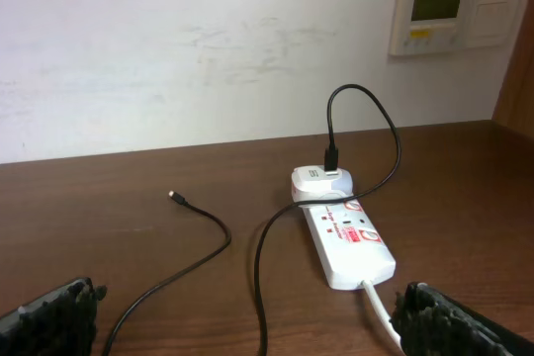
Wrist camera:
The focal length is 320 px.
fingertips to the strip @ [345, 234]: 25.6 cm
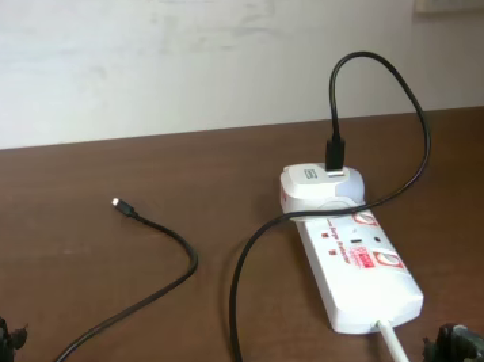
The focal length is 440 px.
fingertips to the white adapter @ [320, 186]: 28.5 cm
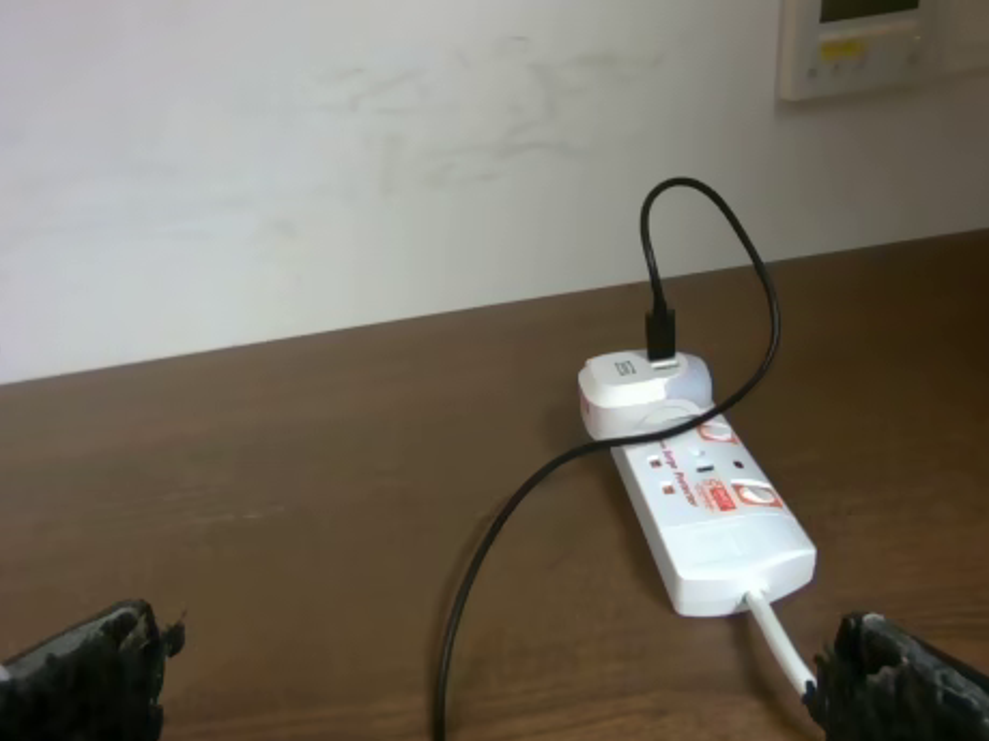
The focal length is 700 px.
fingertips to the socket @ [712, 505]: 25.2 cm
